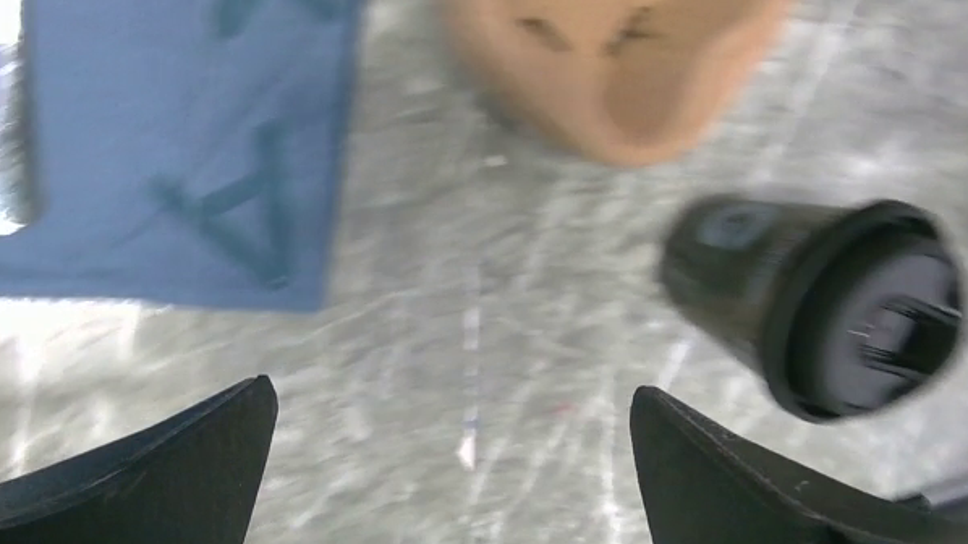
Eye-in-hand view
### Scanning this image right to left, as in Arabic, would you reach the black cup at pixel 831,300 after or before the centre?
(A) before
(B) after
(A) before

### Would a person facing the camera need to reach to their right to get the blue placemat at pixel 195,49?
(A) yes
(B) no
(A) yes

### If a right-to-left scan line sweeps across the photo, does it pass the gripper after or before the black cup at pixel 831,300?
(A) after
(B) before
(A) after

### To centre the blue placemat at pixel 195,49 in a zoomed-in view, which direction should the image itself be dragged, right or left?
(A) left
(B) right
(B) right

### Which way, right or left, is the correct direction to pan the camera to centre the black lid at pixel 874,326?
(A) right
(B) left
(A) right

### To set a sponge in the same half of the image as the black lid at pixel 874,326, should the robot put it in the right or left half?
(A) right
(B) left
(A) right

